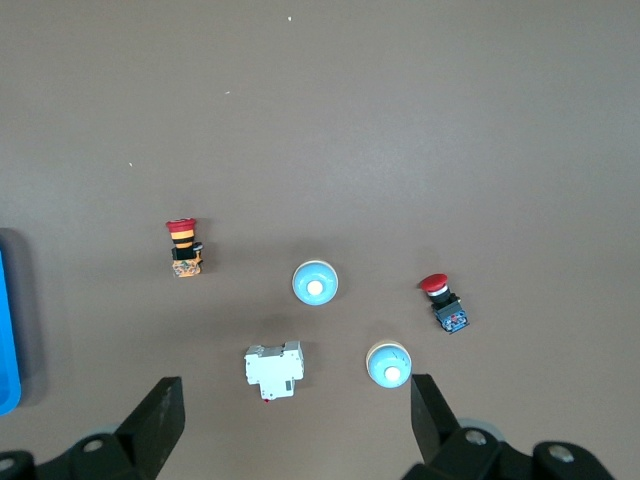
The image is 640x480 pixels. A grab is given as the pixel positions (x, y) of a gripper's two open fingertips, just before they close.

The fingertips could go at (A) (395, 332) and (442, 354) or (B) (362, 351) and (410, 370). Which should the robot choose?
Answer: B

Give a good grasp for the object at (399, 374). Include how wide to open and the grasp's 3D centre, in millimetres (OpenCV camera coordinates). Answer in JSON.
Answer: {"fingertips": [[361, 370], [414, 349]], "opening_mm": 82, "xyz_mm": [94, 170, 555]}

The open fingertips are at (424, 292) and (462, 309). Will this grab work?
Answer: No

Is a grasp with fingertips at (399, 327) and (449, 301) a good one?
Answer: No

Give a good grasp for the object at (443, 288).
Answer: [[424, 310], [462, 291]]

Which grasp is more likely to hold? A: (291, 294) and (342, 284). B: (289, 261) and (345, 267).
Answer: A

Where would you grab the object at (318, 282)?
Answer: [[286, 279], [343, 282]]

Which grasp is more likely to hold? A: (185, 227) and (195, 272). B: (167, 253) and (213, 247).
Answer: B

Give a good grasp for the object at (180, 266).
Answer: [[168, 247], [210, 244]]

